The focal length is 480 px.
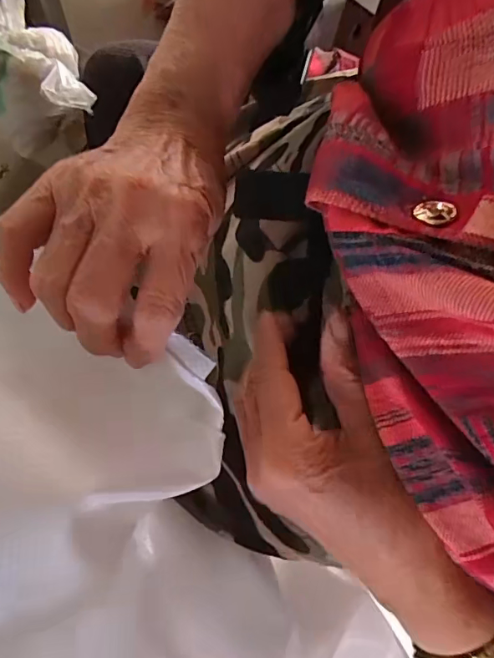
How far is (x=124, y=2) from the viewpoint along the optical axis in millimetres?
986

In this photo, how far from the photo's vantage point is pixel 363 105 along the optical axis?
20.8 centimetres

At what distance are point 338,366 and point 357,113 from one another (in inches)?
4.27

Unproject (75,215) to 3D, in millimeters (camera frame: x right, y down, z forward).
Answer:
(-70, -46, 182)

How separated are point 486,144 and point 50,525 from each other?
0.20 meters

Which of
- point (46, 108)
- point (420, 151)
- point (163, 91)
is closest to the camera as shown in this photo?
point (420, 151)

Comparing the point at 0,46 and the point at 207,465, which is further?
the point at 0,46

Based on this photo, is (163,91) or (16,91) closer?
(163,91)

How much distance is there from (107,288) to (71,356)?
0.06 m

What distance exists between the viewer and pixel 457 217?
17.6cm

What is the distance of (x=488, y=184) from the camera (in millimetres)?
181

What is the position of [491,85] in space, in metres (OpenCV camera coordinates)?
(0.087, -0.090, 0.186)

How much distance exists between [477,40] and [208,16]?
11.9 centimetres

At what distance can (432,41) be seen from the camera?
20.3 centimetres

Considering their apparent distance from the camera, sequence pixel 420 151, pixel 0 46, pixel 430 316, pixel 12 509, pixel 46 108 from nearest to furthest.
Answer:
1. pixel 12 509
2. pixel 430 316
3. pixel 420 151
4. pixel 0 46
5. pixel 46 108

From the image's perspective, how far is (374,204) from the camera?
0.18m

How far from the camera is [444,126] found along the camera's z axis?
0.645 feet

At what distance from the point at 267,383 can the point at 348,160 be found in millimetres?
101

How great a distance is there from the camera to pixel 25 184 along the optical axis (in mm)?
805

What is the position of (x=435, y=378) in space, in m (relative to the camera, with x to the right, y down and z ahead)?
(0.063, 0.017, 0.176)

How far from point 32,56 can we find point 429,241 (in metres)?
0.42

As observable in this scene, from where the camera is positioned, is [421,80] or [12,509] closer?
[12,509]

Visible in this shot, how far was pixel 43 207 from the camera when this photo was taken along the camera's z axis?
0.19 meters
